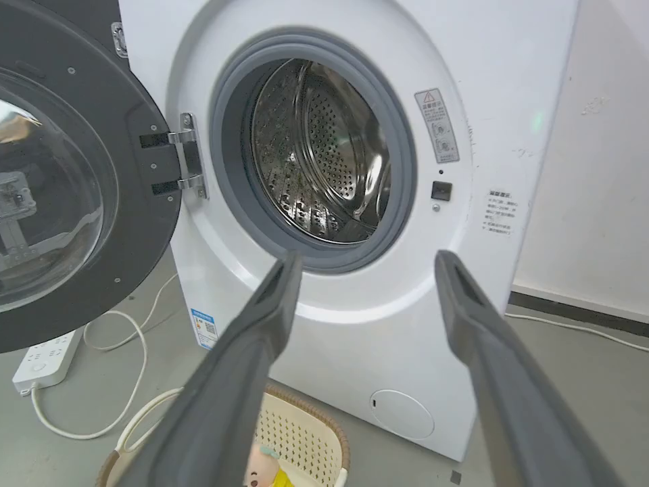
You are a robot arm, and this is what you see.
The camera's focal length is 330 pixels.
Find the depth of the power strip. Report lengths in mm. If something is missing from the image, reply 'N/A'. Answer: 801
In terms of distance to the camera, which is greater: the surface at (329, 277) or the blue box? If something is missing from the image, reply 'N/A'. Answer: N/A
